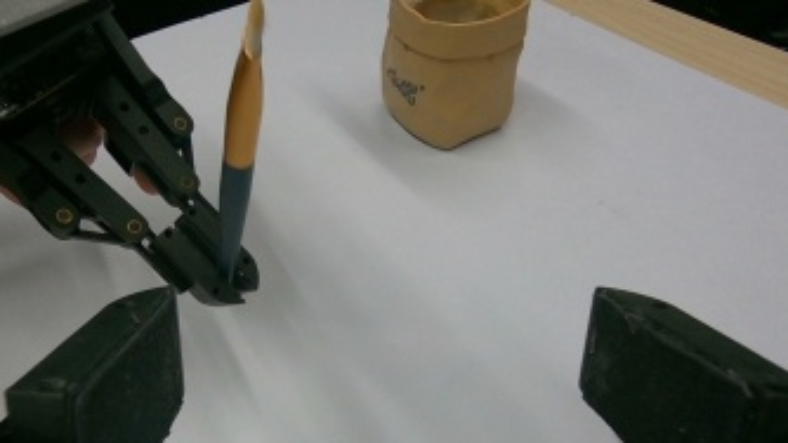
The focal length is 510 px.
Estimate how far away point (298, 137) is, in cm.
33.2
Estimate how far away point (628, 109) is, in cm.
31.6
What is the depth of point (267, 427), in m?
0.208
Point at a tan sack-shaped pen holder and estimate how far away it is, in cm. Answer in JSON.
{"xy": [456, 38], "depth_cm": 25.3}
